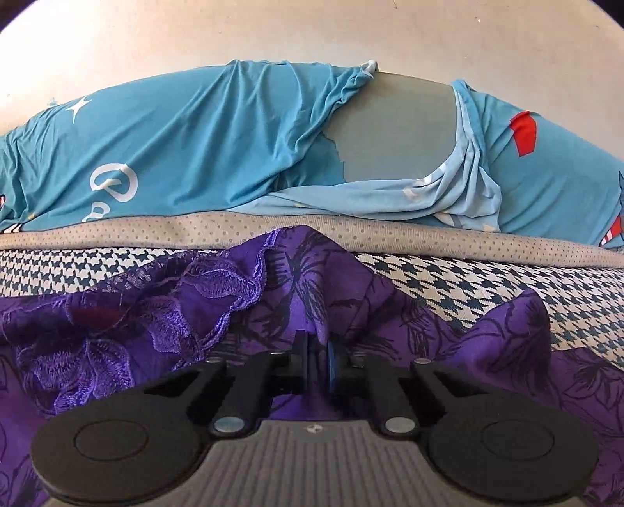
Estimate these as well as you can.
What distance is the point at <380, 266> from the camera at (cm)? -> 24.2 cm
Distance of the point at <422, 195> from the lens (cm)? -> 25.4 cm
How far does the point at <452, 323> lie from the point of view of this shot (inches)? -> 7.7 in
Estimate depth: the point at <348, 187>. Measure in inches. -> 10.3 in
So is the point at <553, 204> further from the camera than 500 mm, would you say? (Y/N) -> N
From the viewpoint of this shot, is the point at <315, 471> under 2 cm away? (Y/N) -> N
